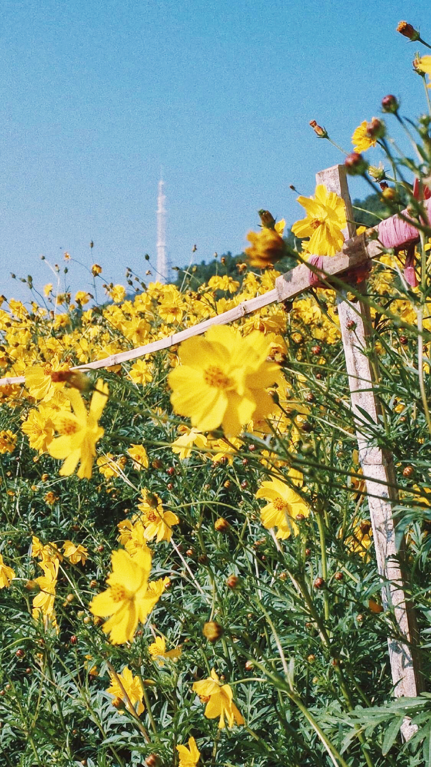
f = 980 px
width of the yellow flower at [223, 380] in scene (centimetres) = 5.7
